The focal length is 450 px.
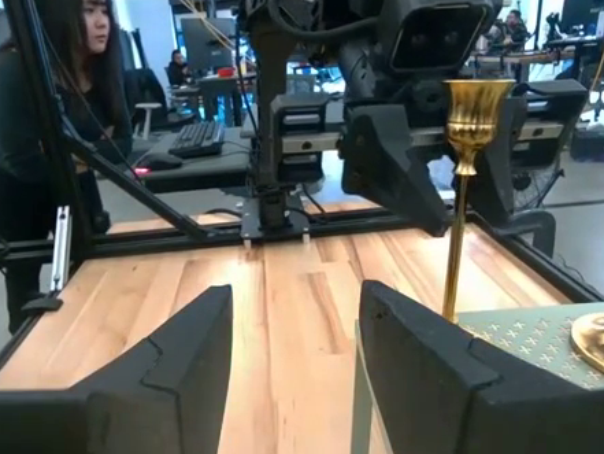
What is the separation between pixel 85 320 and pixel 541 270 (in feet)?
2.085

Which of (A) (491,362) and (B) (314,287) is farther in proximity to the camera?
(B) (314,287)

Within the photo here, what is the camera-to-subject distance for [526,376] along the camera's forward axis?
0.218 ft

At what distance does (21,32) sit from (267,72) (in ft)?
1.248

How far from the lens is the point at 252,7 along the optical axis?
549mm

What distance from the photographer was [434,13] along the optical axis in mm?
239

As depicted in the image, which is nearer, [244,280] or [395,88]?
[395,88]

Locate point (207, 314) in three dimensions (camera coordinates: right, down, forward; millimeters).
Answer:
(-18, 16, 82)

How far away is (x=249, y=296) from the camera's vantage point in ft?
2.065

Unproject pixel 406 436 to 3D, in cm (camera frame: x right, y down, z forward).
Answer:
(1.9, 3.9, 8.4)

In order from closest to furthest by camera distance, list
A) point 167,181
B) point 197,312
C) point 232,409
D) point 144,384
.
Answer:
point 144,384 < point 197,312 < point 232,409 < point 167,181

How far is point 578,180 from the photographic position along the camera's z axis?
11.188 ft

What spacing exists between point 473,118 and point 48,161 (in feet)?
2.280

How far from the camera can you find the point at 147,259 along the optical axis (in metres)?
0.755

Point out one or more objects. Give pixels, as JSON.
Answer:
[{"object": "person", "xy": [15, 117]}]

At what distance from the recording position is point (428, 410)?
0.250 ft

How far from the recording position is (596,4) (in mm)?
3794

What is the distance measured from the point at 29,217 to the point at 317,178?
744mm
